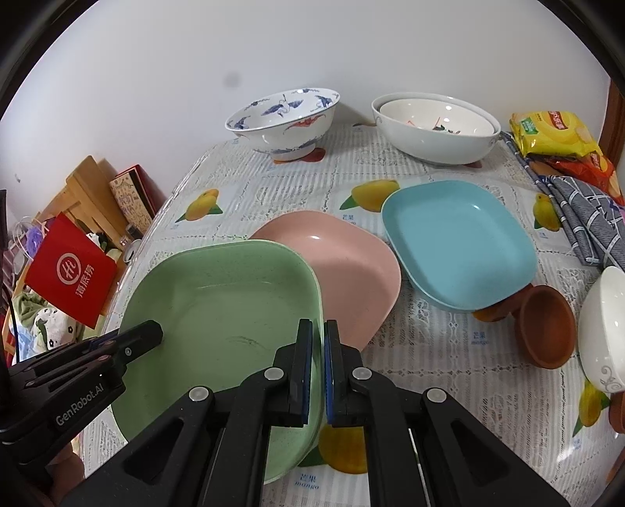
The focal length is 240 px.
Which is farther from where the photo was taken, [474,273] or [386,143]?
[386,143]

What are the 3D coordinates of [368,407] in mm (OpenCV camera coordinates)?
(16, 44, 65)

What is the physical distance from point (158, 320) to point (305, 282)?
12.0 cm

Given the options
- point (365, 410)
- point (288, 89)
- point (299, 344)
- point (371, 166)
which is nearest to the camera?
point (365, 410)

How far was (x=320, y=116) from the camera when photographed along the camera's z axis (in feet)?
0.89

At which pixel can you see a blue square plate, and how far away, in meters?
(460, 250), 0.201 meters

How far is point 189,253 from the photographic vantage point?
0.16 m

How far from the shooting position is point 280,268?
155 mm

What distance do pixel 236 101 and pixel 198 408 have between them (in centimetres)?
51.9

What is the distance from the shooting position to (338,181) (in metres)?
0.29

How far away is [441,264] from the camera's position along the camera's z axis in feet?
0.65

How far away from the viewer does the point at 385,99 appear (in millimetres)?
314

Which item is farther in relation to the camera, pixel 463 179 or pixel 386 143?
pixel 386 143

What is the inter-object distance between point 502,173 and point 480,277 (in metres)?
0.21

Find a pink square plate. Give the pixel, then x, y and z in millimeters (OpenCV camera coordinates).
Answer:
[352,269], at (29, 3, 202)

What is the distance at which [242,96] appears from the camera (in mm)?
377

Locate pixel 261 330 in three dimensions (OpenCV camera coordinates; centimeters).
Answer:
(-3.5, 4.1, 14.7)

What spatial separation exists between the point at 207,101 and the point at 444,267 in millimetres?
530

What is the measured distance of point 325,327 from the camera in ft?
0.37

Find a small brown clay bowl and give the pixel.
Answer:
(547, 328)
